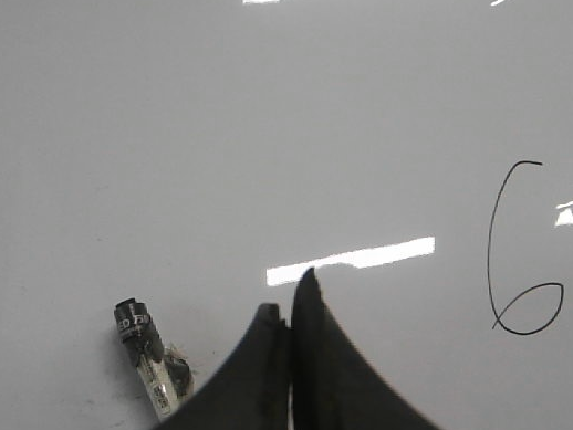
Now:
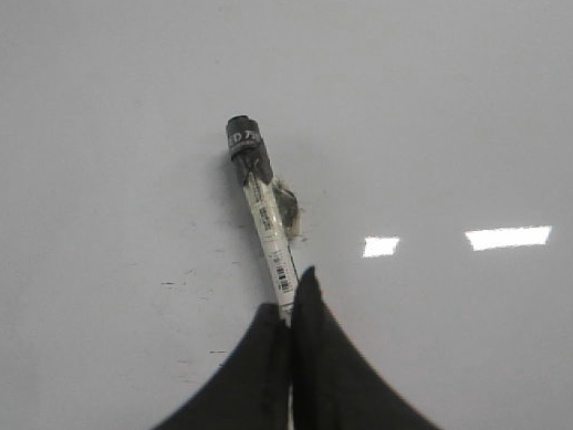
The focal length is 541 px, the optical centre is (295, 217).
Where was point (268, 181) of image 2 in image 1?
[159, 359]
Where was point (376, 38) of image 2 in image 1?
[245, 205]
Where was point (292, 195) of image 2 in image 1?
[183, 362]
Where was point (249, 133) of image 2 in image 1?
[137, 317]
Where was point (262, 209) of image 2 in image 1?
[156, 388]
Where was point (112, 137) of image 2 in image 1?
out of view
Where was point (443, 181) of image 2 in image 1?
hidden
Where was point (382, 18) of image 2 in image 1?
[248, 187]
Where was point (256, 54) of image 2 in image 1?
[136, 230]
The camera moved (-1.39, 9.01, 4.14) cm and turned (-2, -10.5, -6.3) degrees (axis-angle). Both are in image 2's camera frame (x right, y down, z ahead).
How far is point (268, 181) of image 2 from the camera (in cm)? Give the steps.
In image 1: (159, 359)
Lens distortion: small
With the camera's turn undone = (159, 359) rotated by (2, 10.5, 6.3) degrees = (248, 325)
Shift in y = 325 - 181 = 144 px
Pixels from centre = 325 - 217 = 108 px
Depth = (focal length × move down - pixels from centre × move ahead) / shift = (541 × 9.01 - 108 × 4.14) / 144 = (4874.41 - 447.12) / 144 = 4427.29 / 144 = 30.7 cm
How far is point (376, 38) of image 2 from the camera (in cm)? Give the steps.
In image 1: (245, 205)
Lens distortion: small
With the camera's turn undone = (245, 205) rotated by (2, 10.5, 6.3) degrees = (347, 186)
Shift in y = 186 - 38 = 148 px
Pixels from centre = 186 - 217 = -31 px
Depth = (focal length × move down - pixels from centre × move ahead) / shift = (541 × 9.01 - (-31) × 4.14) / 148 = (4874.41 - (-128.34)) / 148 = 5002.75 / 148 = 33.8 cm
